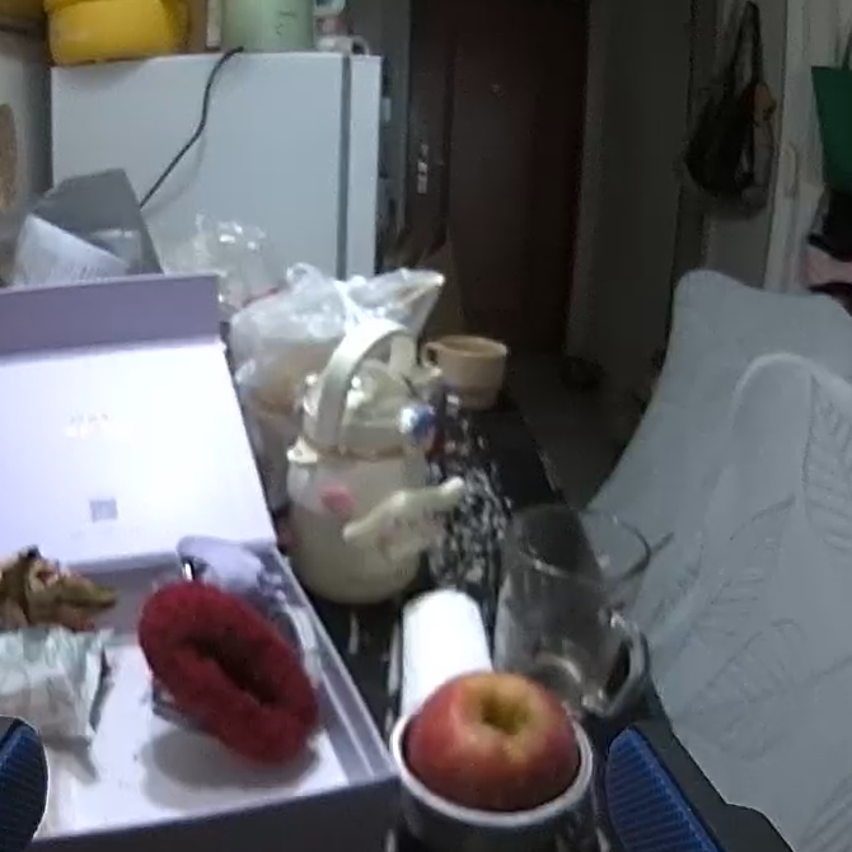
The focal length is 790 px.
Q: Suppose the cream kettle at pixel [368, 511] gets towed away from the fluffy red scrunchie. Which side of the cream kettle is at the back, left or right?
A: left
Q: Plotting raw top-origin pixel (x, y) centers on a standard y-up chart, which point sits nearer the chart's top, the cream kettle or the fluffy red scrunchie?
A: the fluffy red scrunchie
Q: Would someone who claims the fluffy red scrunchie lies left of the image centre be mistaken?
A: no
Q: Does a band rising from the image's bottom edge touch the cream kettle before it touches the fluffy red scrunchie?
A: no
